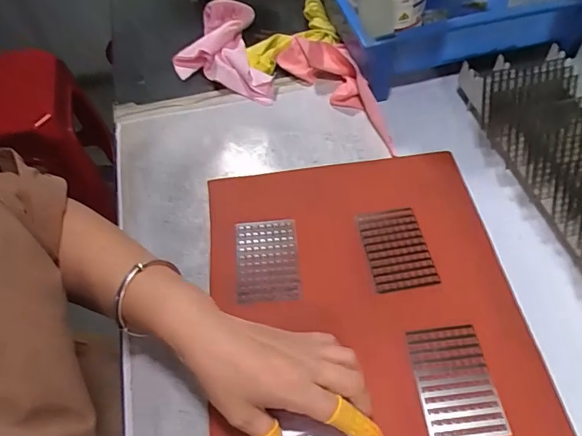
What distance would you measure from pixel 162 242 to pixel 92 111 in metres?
1.070

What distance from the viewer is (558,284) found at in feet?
1.359

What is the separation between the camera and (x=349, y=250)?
441 mm

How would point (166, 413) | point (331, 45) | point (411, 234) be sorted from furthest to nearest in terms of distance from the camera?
point (331, 45) → point (411, 234) → point (166, 413)

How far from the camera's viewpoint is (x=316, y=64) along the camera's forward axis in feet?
1.956

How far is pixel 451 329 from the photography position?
1.255 feet

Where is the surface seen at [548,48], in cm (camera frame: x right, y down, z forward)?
(30.5, -20.0, 55.2)

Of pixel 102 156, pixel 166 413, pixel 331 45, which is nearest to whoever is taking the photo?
pixel 166 413

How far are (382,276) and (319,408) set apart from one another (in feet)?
0.485

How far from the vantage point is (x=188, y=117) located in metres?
0.565

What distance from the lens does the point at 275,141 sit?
1.757ft

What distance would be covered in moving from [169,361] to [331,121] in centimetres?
32.3

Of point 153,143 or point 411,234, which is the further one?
point 153,143

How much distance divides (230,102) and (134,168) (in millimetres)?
147

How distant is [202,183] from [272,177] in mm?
75

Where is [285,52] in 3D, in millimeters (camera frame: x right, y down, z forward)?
(-8, -219, 615)

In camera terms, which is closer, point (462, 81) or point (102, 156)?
point (462, 81)

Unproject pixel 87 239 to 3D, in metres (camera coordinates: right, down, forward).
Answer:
(-0.159, 0.017, 0.366)

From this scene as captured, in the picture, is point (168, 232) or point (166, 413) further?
point (168, 232)

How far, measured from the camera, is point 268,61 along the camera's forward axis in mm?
613

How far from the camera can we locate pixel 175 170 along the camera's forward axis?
1.703ft

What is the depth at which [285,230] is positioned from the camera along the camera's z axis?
45.1 centimetres

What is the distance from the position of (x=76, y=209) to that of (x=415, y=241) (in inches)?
11.73
